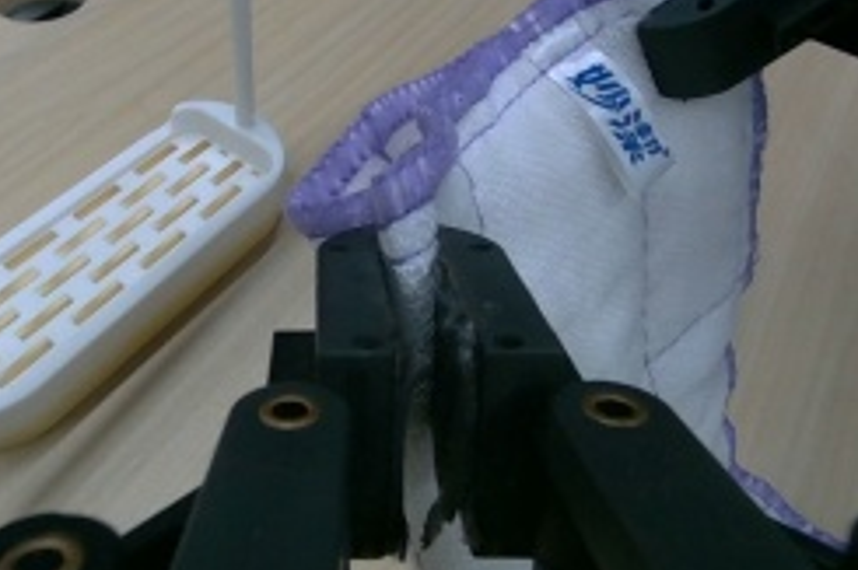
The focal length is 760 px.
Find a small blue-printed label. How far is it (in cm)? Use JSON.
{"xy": [583, 71], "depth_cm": 12.6}
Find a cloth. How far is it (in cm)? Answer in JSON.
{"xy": [530, 148], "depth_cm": 11.8}
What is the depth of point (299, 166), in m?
0.334
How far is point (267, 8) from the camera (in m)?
0.408
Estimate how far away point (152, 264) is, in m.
0.280
